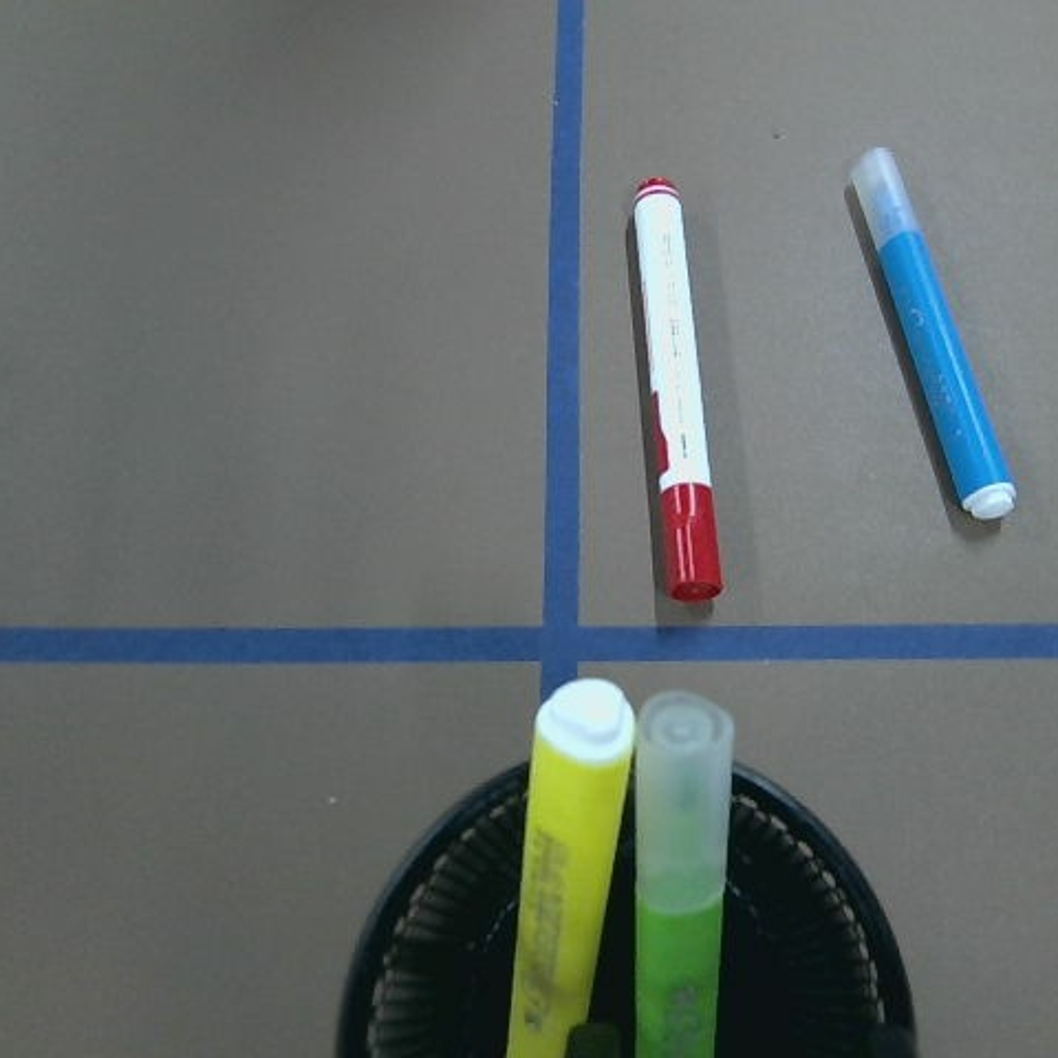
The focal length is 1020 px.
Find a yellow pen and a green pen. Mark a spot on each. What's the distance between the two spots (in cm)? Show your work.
Yellow pen: pixel (583, 750), depth ≈ 15.5 cm
Green pen: pixel (684, 732), depth ≈ 16.4 cm
Gap in the image plane ≈ 1.6 cm
Depth gap = 16.4 - 15.5 = 0.9 cm
Total distance = sqrt(gap in the image plane^2 + depth gap^2) = sqrt(1.6^2 + 0.9^2) = 1.8 cm
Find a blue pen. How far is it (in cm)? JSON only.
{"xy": [979, 468], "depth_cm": 29.1}
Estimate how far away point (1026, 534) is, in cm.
29.6
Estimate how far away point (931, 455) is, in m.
0.306
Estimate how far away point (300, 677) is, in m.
0.276
